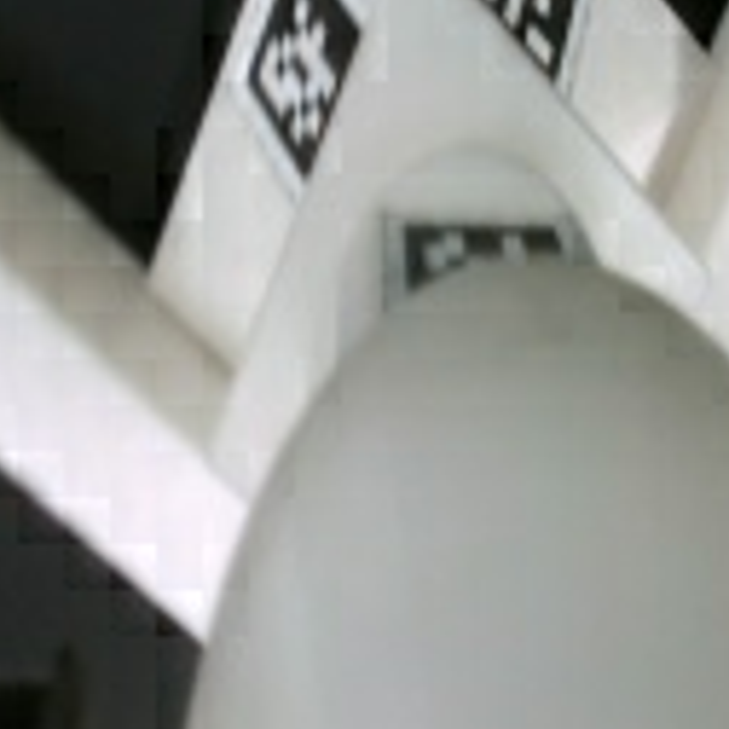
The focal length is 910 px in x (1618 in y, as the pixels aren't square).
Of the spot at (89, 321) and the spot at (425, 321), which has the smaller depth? Pretty sure it's the spot at (425, 321).
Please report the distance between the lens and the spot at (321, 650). I'd estimate 2.5 inches.
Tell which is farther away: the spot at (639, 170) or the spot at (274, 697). The spot at (639, 170) sits farther back.
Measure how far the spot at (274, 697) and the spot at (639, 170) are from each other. Just about 5.2 inches.
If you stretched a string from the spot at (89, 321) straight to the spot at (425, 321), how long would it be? Around 4.5 inches.
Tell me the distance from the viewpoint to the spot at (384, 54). About 5.0 inches from the camera.
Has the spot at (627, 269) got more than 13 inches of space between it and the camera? No.
